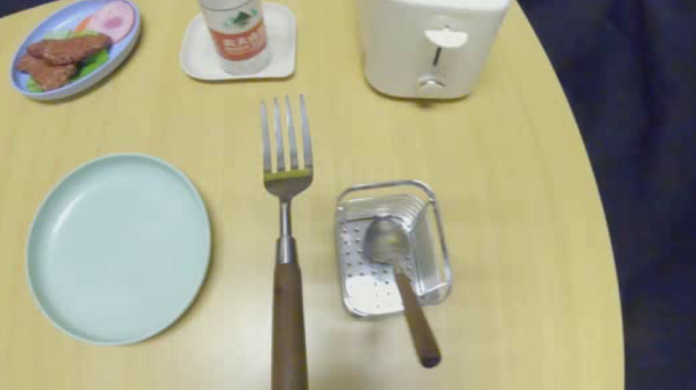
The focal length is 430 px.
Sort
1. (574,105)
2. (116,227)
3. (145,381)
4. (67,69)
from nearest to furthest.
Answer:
(145,381) → (116,227) → (67,69) → (574,105)

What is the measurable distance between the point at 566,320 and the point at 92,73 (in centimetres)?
61.4

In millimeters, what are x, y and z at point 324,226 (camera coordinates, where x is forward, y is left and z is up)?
(401, 22, -33)

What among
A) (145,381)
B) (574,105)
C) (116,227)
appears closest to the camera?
(145,381)

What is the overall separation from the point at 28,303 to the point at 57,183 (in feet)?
0.503

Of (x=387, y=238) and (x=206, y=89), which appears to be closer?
(x=387, y=238)

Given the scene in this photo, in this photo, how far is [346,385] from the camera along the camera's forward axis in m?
0.337

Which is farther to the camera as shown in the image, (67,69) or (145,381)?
(67,69)

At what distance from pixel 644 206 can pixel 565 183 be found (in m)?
0.463

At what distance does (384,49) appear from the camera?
0.394 m

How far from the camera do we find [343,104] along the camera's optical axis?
46.4cm

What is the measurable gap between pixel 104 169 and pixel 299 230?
0.717ft

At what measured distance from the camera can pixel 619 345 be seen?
13.92 inches

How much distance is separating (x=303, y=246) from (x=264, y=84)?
22.5 cm

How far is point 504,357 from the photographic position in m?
0.350

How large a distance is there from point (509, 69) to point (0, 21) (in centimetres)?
86.6

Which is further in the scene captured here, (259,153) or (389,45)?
(259,153)

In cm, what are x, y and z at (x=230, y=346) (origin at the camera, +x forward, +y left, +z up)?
(34.8, 10.2, -15.5)

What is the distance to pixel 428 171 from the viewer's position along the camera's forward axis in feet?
1.413

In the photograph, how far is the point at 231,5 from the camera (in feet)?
1.165

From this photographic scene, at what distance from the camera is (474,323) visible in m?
0.364

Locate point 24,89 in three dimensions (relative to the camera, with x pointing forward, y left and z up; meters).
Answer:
(0.429, 0.420, 0.171)

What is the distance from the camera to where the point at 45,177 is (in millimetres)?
408
